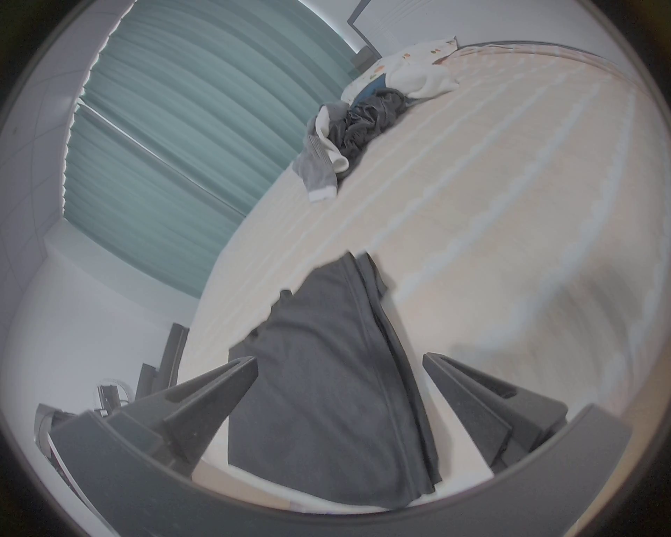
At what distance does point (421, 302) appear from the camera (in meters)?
0.14

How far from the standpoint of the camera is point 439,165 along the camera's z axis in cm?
19.4

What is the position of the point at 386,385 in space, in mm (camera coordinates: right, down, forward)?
(38, 86, 117)

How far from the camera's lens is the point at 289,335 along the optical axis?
217mm

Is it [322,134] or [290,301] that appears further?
[322,134]

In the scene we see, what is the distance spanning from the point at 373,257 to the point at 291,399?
0.602 feet

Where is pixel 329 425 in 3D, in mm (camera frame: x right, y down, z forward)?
(-5, 136, 129)

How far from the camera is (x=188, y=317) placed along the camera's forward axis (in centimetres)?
203.3

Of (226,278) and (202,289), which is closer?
(226,278)

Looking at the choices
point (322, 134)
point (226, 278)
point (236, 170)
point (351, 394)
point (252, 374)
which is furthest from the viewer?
point (236, 170)

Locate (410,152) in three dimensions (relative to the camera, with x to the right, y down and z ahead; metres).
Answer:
(0.121, -0.188, 0.250)

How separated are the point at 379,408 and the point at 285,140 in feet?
5.58

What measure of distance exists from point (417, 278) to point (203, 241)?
2237 mm

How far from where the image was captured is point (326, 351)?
0.553ft

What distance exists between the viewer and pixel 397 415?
0.10 metres

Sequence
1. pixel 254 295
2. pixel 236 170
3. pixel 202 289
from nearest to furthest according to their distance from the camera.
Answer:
pixel 254 295
pixel 236 170
pixel 202 289

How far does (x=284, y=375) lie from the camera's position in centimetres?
19.2

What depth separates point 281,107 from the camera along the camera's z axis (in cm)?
108.5

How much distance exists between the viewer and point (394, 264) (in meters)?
0.18

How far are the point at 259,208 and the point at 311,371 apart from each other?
105.7cm

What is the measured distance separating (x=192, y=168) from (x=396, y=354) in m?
1.95

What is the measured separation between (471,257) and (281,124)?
164.2 centimetres

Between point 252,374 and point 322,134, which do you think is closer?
point 252,374
